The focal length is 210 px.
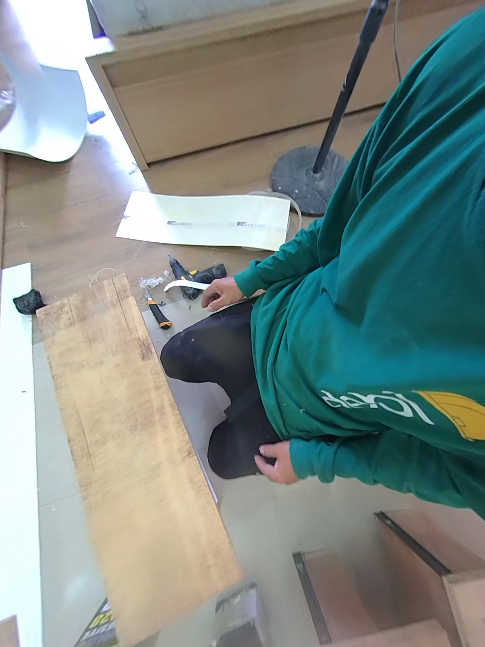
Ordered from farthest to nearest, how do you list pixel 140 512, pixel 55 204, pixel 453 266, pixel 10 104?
pixel 10 104 > pixel 55 204 > pixel 140 512 > pixel 453 266

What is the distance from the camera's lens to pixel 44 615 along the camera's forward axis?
1.882 ft

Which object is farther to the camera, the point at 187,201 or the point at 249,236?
the point at 187,201

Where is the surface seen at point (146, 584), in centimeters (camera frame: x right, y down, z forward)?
(-18.0, 49.1, 39.7)

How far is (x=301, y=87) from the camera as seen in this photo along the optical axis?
0.878 meters

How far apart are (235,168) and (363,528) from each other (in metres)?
1.469

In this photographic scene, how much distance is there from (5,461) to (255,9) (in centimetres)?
171.6

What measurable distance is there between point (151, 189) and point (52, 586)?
1446 millimetres

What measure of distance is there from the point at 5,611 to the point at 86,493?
586mm

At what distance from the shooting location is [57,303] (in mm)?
546

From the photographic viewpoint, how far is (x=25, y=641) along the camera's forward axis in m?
0.561

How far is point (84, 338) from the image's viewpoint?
523 millimetres

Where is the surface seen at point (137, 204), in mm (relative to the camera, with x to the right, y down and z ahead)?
(-472, -534, 944)

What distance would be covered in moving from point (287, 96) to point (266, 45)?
203 millimetres

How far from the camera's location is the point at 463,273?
15.0cm

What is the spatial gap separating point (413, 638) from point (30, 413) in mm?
1205

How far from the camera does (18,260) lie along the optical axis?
879 mm

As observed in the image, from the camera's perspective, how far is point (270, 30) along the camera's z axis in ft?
2.285

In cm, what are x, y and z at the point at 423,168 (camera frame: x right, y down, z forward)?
(14.9, -12.8, 17.4)

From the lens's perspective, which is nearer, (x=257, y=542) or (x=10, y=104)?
(x=257, y=542)

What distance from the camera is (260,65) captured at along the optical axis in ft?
2.403

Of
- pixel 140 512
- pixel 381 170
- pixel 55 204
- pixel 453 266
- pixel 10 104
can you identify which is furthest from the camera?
pixel 10 104

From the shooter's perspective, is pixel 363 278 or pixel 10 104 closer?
pixel 363 278
